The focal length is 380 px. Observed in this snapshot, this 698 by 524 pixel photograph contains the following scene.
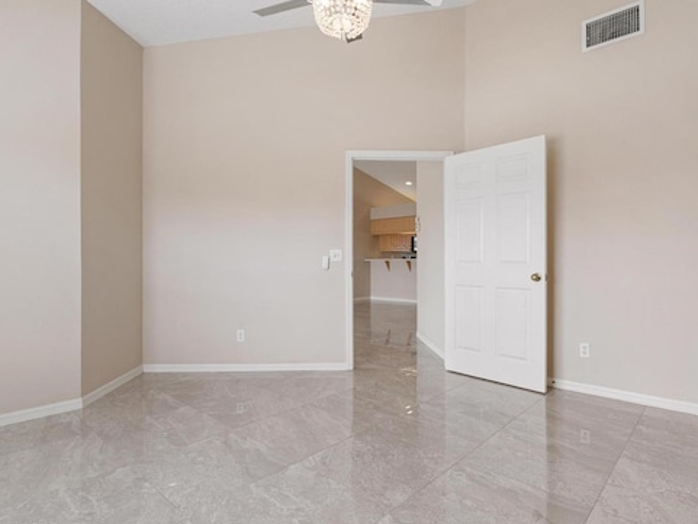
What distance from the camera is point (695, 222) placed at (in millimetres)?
2781

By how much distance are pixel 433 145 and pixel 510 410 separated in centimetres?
250

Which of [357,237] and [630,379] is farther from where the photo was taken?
[357,237]

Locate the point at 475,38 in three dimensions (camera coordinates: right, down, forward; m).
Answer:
(1.25, -2.23, 3.82)

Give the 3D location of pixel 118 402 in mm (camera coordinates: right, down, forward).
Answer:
(-1836, 1117, 2989)

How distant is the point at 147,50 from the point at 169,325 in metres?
2.72

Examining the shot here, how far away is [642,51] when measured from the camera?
2.96 metres

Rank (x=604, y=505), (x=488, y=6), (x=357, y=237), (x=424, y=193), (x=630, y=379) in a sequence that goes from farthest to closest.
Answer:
1. (x=357, y=237)
2. (x=424, y=193)
3. (x=488, y=6)
4. (x=630, y=379)
5. (x=604, y=505)

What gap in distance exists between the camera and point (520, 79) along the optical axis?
356 cm

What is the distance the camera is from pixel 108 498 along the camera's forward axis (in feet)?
5.89

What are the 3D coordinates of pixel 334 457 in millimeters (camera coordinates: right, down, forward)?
(-86, 1112, 2173)

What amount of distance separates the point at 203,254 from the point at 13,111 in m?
1.76

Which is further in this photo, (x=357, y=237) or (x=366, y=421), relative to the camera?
(x=357, y=237)

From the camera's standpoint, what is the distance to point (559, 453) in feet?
7.34

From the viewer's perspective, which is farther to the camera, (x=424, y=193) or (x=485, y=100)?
(x=424, y=193)

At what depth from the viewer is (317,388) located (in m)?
3.31

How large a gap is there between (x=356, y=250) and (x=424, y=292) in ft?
16.6

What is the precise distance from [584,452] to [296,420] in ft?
5.84

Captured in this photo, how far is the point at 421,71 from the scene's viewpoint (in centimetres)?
383

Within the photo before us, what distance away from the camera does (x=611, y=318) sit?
3120 millimetres

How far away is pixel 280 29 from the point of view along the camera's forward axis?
3.75 metres

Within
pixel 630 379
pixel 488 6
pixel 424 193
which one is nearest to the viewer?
pixel 630 379

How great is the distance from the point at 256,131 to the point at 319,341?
2.19 meters
